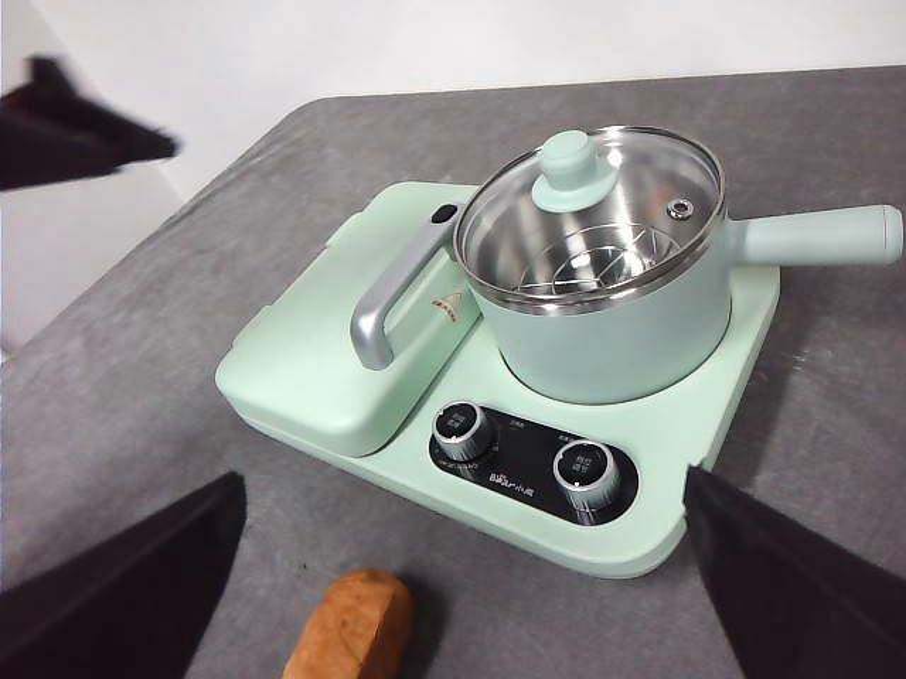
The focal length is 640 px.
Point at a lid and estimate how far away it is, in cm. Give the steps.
Pixel: (596, 218)
Edges: (460, 260), (722, 173)
Apparent span = √((722 - 460)² + (260 - 173)²) = 276 px
Real span ≈ 15.3 cm
Depth = focal length · real span / apparent span = 640 · 15.3 / 276 = 35.5 cm
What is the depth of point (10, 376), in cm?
76.2
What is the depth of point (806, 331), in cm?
43.5
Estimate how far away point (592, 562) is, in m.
0.326
